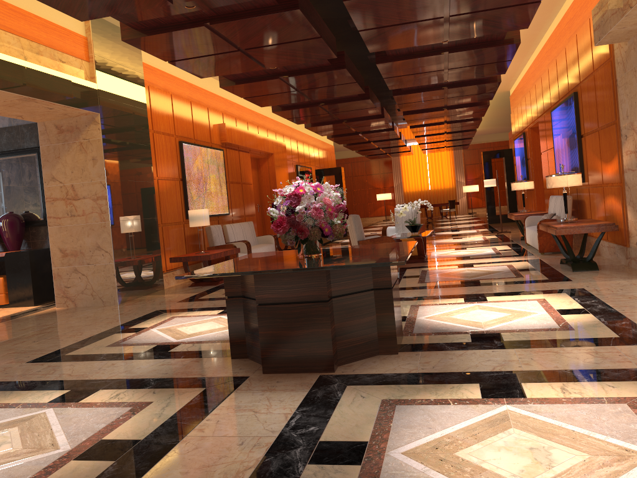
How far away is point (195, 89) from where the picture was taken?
36.8ft

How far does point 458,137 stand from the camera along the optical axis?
21283 millimetres

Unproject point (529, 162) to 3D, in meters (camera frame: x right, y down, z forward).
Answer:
(5.46, -1.40, 14.30)

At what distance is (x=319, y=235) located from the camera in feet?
14.0

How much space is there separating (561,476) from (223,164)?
417 inches

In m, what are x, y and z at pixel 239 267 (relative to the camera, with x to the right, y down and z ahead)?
(-0.57, 0.37, 4.02)

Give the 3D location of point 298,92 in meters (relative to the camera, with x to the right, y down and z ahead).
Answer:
(-0.36, -2.32, 10.26)

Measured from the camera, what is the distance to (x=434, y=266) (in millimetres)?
8979

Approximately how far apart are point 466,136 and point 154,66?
14265 mm

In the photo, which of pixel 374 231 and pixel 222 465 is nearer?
pixel 222 465

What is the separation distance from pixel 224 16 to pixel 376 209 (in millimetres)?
25648

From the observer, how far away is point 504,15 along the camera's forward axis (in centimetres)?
681

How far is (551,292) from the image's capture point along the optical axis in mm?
5857

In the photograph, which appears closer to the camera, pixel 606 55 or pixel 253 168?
pixel 606 55

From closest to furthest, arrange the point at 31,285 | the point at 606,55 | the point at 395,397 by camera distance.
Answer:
the point at 395,397, the point at 606,55, the point at 31,285

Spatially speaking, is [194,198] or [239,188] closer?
[194,198]

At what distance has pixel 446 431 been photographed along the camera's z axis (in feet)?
8.77

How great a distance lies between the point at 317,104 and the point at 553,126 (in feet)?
15.6

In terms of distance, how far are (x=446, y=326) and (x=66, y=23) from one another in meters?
6.34

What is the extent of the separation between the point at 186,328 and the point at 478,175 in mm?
26522

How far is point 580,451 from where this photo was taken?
235cm

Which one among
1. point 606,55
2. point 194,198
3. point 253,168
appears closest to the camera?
point 606,55

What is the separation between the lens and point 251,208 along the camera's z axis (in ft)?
45.1
